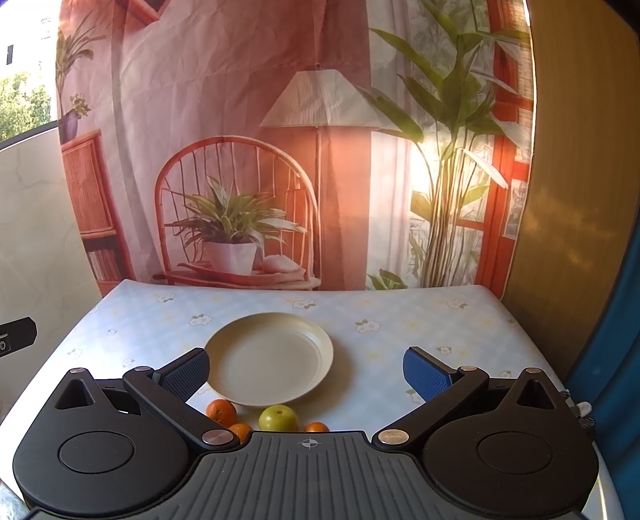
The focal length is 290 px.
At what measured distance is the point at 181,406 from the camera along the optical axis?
0.068m

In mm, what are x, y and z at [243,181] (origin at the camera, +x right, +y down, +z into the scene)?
(-135, -208, 612)

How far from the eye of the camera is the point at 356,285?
0.731 meters

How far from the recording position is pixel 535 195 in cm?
52.5

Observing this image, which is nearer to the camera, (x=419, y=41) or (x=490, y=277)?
(x=419, y=41)

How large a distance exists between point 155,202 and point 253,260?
291 millimetres

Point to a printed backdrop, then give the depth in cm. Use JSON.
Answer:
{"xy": [279, 139], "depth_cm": 56.0}

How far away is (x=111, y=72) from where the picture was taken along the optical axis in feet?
1.571

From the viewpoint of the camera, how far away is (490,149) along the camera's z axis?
0.517m

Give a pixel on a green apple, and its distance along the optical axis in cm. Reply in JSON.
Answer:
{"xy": [279, 418], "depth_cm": 30.7}

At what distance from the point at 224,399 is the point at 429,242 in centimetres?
54.1

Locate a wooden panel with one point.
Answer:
[568,200]

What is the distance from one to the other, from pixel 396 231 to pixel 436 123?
26.1 centimetres

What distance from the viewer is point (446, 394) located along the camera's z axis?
7.2 cm

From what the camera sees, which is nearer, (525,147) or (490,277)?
(525,147)

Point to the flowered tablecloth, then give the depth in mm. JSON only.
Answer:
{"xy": [400, 320], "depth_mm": 511}

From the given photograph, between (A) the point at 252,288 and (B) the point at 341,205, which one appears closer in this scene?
(B) the point at 341,205

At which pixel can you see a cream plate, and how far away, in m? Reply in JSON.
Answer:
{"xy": [269, 357], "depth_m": 0.442}

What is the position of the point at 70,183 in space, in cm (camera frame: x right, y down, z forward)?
(-68.2, -27.6, 63.1)

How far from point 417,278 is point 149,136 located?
728mm

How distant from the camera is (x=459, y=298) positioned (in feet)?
1.842

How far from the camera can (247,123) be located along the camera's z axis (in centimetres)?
54.6
